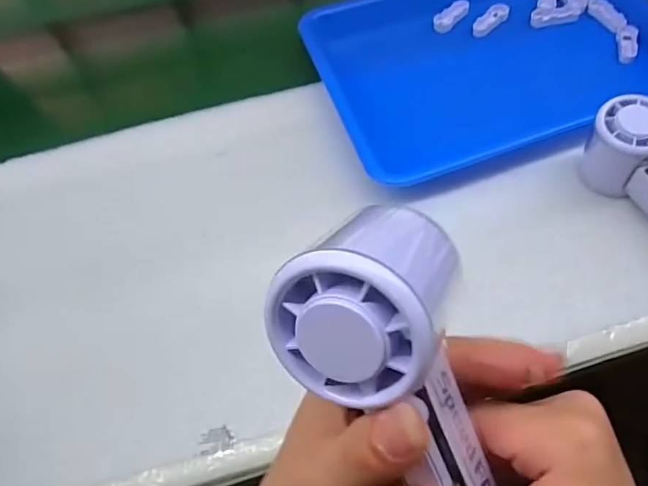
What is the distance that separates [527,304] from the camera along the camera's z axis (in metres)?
0.359

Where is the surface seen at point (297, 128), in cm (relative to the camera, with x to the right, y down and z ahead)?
(-2.1, -10.2, 48.8)

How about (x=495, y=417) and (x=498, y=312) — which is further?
(x=498, y=312)

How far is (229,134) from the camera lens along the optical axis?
19.41 inches

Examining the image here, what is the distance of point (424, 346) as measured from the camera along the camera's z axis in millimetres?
154

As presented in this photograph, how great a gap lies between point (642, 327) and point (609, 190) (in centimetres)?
12.2

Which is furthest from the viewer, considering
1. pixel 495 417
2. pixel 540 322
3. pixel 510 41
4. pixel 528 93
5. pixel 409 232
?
pixel 510 41

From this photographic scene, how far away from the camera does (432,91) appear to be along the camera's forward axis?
0.502 meters

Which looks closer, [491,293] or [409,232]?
[409,232]

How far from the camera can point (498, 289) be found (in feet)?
1.227

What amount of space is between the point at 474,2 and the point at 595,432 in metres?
0.502

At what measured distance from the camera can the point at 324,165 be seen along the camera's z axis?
0.491m

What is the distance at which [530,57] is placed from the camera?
52.0 cm

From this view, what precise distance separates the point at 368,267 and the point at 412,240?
4.0 centimetres

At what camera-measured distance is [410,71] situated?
1.714 ft

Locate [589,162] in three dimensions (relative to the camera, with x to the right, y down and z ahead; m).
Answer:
(0.218, -0.066, 0.401)

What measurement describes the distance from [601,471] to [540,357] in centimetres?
4.9

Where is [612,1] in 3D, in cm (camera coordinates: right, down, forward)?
(30.6, -25.4, 52.8)

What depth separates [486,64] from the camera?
0.524m

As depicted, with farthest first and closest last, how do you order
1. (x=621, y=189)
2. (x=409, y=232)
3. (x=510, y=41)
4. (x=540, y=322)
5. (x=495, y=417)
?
1. (x=510, y=41)
2. (x=621, y=189)
3. (x=540, y=322)
4. (x=495, y=417)
5. (x=409, y=232)

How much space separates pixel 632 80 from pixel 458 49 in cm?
17.4

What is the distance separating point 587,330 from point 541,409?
0.156 metres

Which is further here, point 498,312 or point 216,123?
point 216,123
